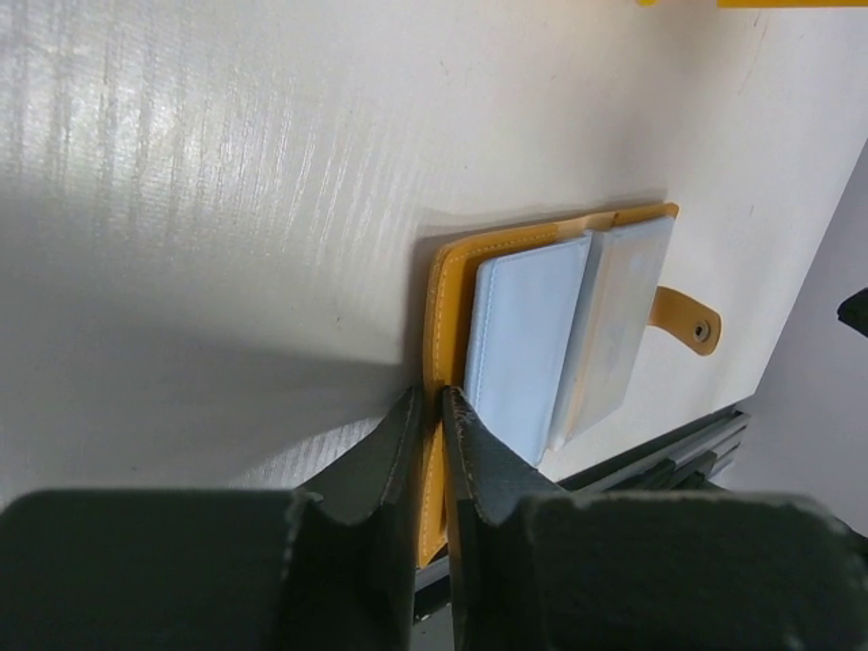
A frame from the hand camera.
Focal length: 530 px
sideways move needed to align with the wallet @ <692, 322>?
Right 120 millimeters.
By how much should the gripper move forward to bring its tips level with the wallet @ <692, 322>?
80 millimeters.
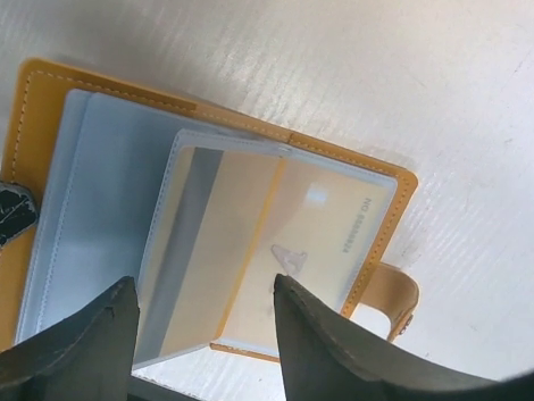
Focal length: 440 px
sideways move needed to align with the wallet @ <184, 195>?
Left 7 millimeters.
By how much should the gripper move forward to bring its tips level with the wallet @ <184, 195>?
24 millimeters.
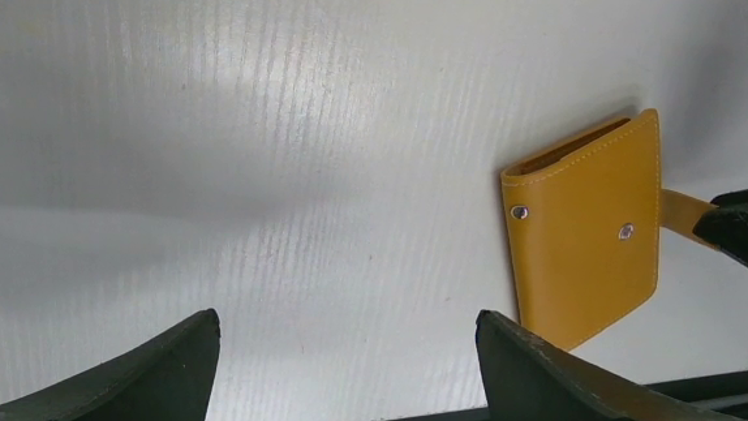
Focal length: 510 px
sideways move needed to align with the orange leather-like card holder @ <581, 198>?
Right 103 millimeters.
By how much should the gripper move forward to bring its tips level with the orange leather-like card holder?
77 millimeters.
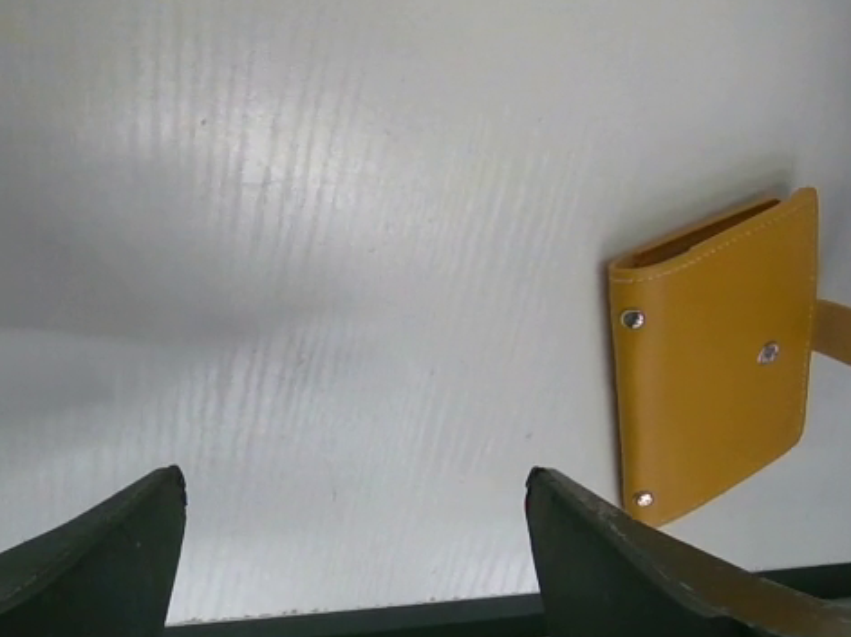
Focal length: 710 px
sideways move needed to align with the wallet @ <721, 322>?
Right 121 millimeters.
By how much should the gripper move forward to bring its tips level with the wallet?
82 millimeters.
